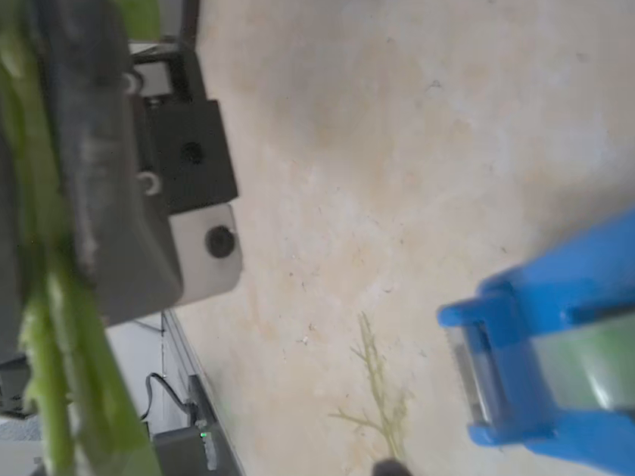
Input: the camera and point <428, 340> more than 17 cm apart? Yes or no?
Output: yes
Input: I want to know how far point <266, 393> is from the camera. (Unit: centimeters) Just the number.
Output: 43.9
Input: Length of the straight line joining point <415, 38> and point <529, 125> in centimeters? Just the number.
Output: 6.7
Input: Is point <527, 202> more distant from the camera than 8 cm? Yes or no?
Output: yes
